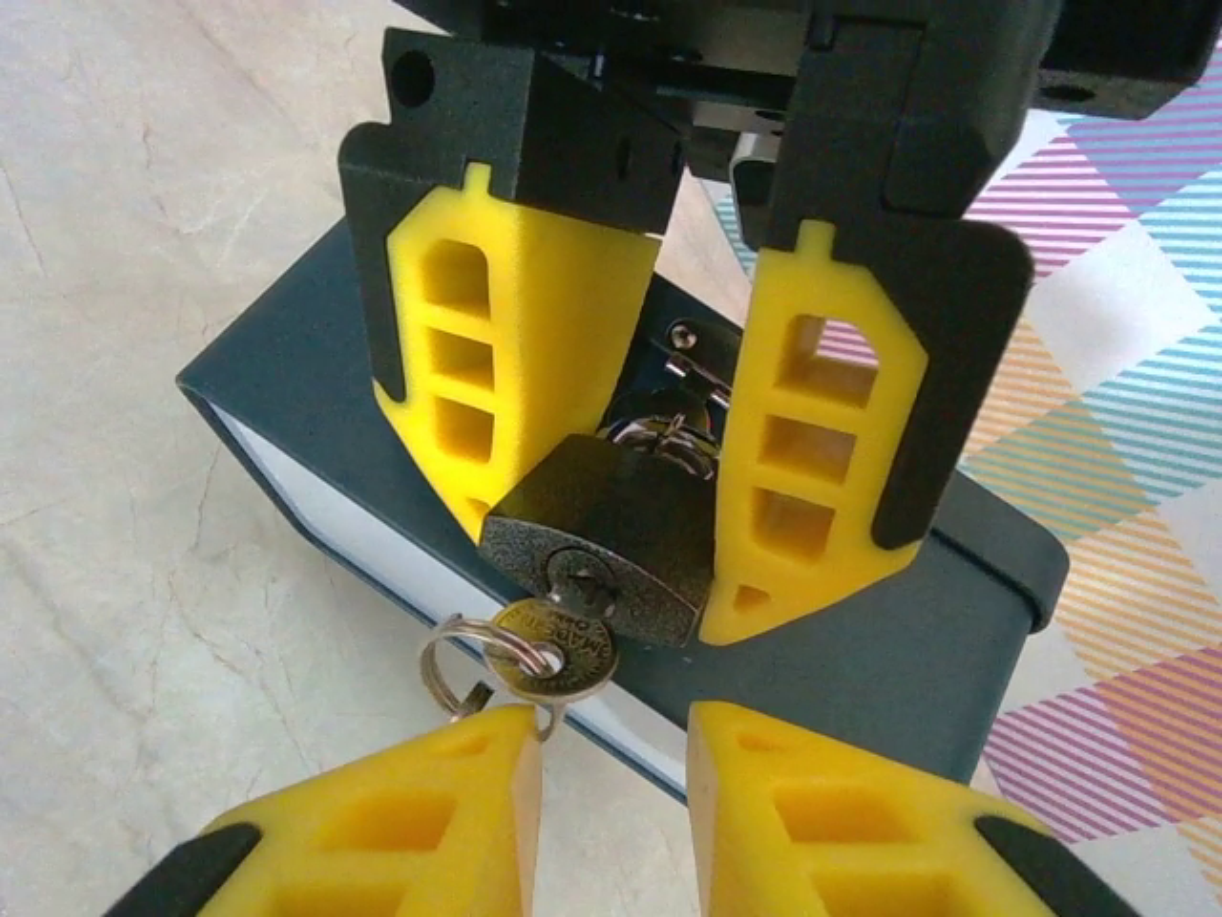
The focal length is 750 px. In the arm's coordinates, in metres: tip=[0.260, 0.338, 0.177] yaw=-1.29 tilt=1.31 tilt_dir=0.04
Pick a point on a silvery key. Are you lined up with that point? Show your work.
Silvery key: at (558, 650)
Going straight down, the gripper lands: below the picture
Offset right in the picture ≈ 0.001 m
Offset up in the picture ≈ 0.018 m
Picture right, in the arm's axes = (cos(yaw), sin(yaw)) = (cos(-1.29), sin(-1.29)) = (0.277, -0.961)
Picture up, in the arm's axes = (-sin(yaw), cos(yaw)) = (0.961, 0.277)
Move = offset right × picture right + offset up × picture up = 0.001 × (0.277, -0.961) + 0.018 × (0.961, 0.277) = (0.018, 0.004) m
Goal = tip + move = (0.260, 0.338) + (0.018, 0.004) = (0.278, 0.342) m
Distance to move = √(0.018² + 0.004²) = 0.018 m
Lined up (within 0.02 m)? 0.018 < 0.02, so yes
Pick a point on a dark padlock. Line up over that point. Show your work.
Dark padlock: at (602, 545)
Going straight down, the gripper lands: below the picture
Offset right in the picture ≈ -0.010 m
Offset up in the picture ≈ 0.020 m
Picture right, in the arm's axes = (cos(yaw), sin(yaw)) = (cos(-1.29), sin(-1.29)) = (0.277, -0.961)
Picture up, in the arm's axes = (-sin(yaw), cos(yaw)) = (0.961, 0.277)
Move = offset right × picture right + offset up × picture up = -0.010 × (0.277, -0.961) + 0.020 × (0.961, 0.277) = (0.016, 0.015) m
Goal = tip + move = (0.260, 0.338) + (0.016, 0.015) = (0.276, 0.353) m
Distance to move = √(0.016² + 0.015²) = 0.022 m
Lined up to begin with (within 0.02 m)? 0.022 ≥ 0.02, so no
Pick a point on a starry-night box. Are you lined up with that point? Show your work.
Starry-night box: at (335, 411)
Going straight down, the gripper lands: below the picture
Offset right in the picture ≈ -0.036 m
Offset up in the picture ≈ 0.067 m
Picture right, in the arm's axes = (cos(yaw), sin(yaw)) = (cos(-1.29), sin(-1.29)) = (0.277, -0.961)
Picture up, in the arm's axes = (-sin(yaw), cos(yaw)) = (0.961, 0.277)
Move = offset right × picture right + offset up × picture up = -0.036 × (0.277, -0.961) + 0.067 × (0.961, 0.277) = (0.054, 0.053) m
Goal = tip + move = (0.260, 0.338) + (0.054, 0.053) = (0.314, 0.391) m
Distance to move = √(0.054² + 0.053²) = 0.076 m
Lined up (within 0.02 m)? 0.076 ≥ 0.02, so no
